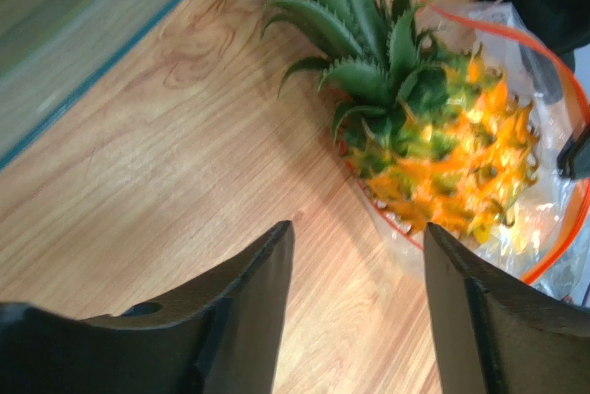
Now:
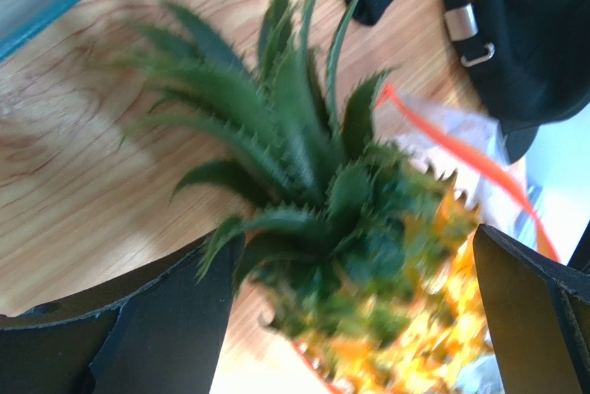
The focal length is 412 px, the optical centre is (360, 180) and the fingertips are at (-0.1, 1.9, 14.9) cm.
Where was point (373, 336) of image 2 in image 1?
[434, 155]
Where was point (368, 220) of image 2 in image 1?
[419, 73]
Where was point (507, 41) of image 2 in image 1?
out of view
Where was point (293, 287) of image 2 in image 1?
[372, 131]
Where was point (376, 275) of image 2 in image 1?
[430, 108]
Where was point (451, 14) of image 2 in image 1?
out of view
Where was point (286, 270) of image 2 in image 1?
[368, 122]
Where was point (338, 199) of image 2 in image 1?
[396, 60]
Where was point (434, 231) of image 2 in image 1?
[469, 80]
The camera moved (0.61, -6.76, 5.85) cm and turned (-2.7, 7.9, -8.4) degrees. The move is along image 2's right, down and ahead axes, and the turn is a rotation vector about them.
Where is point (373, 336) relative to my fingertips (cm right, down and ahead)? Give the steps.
Match in image 1: (434, 155)
Lens distortion: small
Without the rotation = (434, 155) rotated by (2.7, -7.9, 8.4) degrees = (381, 143)
Shift in y = 143 − 336 = -193 px
Pixels from centre = 143 − 180 = -37 px
Depth = (focal length × move down − pixels from centre × move ahead) ÷ shift = (412 × (-6.76) − (-37) × 5.85) ÷ (-193) = (-2785.12 − (-216.45)) ÷ (-193) = -2568.67 ÷ (-193) = 13.3 cm
Right of the camera = (x − centre x) × depth ÷ focal length = (373 − 360) × 13.3 ÷ 412 = 0.4 cm
Down from the camera = (y − centre y) × depth ÷ focal length = (336 − 180) × 13.3 ÷ 412 = 5.0 cm
Offset = (right, down, depth) − fingertips = (0.4, 5.0, 13.3) − (-0.1, 1.9, 14.9) = (0.5, 3.1, -1.6) cm
Between the fingers? maybe
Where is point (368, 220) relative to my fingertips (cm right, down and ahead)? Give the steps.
Match in image 1: (419, 73)
Lens distortion: small
Without the rotation = (419, 73) rotated by (2.7, -7.9, 8.4) degrees = (379, 59)
Shift in y = 59 − 220 = -161 px
Pixels from centre = 59 − 180 = -121 px
Depth = (focal length × move down − pixels from centre × move ahead) ÷ shift = (412 × (-6.76) − (-121) × 5.85) ÷ (-161) = (-2785.12 − (-707.85)) ÷ (-161) = -2077.27 ÷ (-161) = 12.9 cm
Right of the camera = (x − centre x) × depth ÷ focal length = (368 − 360) × 12.9 ÷ 412 = 0.3 cm
Down from the camera = (y − centre y) × depth ÷ focal length = (220 − 180) × 12.9 ÷ 412 = 1.3 cm
Offset = (right, down, depth) − fingertips = (0.3, 1.3, 12.9) − (-0.1, 1.9, 14.9) = (0.4, -0.6, -2.0) cm
Between the fingers? no
